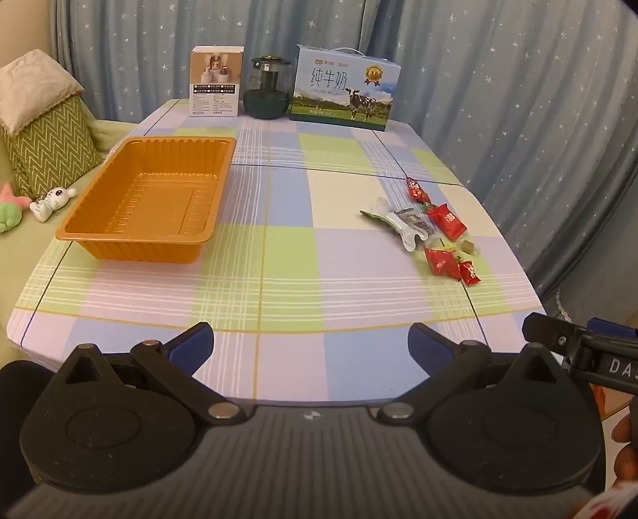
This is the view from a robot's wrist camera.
Operator: camera to the small brown sweet at pixel (469, 248) distance pls
In centimetres, please.
Robot: 45.7 centimeters
Operator: Quick check: how far is the orange plastic tray at pixel (148, 200) from the white product box at pixel (215, 82), in centimetres?
Robot: 40.7 centimeters
Operator: Find the distance between the silver-white packet at pixel (403, 224) and the camera. In centimetres, please.
Robot: 44.9 centimeters
Operator: How far does the white product box at pixel (215, 82) lie from the point of view of this shot, in centimetres?
Robot: 64.2 centimeters
Operator: Report the depth difference of the spot at pixel (504, 151) with respect to the milk carton case at pixel (345, 90). In centimetres, please.
Robot: 25.0 centimeters
Operator: If I'm looking through this camera, how far away is the bigger red packet at pixel (443, 262), in centimetres?
Robot: 39.1 centimeters
Operator: Depth reading at the orange plastic tray at pixel (148, 200), in centimetres?
Robot: 43.0 centimeters
Operator: For this image, determine the depth of the spot at pixel (465, 175). In centimetres, please.
Robot: 101.2 centimeters
